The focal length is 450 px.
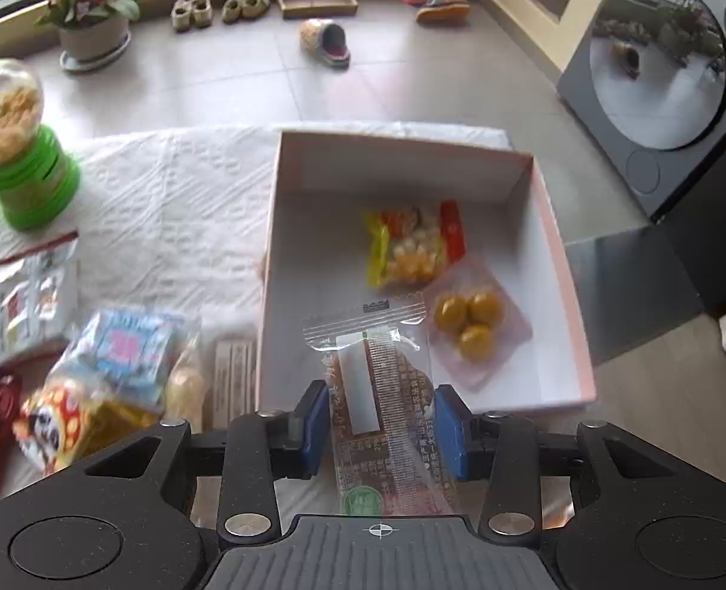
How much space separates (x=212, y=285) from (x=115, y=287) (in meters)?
0.08

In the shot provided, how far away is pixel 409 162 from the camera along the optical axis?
1.039 feet

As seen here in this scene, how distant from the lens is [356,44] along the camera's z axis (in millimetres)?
1359

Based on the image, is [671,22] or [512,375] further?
[671,22]

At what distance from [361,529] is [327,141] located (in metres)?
0.27

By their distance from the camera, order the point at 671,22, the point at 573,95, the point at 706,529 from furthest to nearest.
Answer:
the point at 573,95 → the point at 671,22 → the point at 706,529

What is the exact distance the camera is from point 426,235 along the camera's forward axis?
0.33 meters

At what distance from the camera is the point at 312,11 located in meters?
1.41

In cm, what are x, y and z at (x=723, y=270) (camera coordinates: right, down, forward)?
(97.3, -6.2, 91.7)

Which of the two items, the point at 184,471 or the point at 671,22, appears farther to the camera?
the point at 671,22

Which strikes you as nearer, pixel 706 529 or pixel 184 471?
pixel 706 529

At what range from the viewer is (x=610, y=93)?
111.9 cm

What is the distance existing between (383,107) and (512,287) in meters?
1.03

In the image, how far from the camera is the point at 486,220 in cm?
35.7

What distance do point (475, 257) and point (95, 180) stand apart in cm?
33.4

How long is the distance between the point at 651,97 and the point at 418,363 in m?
1.28

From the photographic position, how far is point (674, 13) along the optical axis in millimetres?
783

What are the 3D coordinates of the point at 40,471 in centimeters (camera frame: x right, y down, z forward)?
(-22.0, 12.1, 22.8)

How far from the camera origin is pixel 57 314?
0.26 meters

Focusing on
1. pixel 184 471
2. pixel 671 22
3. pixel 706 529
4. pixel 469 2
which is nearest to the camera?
pixel 706 529

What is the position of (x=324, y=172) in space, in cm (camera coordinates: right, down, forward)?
(-2.9, -9.0, 32.0)

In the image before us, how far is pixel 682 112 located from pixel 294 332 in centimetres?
118.1

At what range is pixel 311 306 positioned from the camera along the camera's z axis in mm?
308
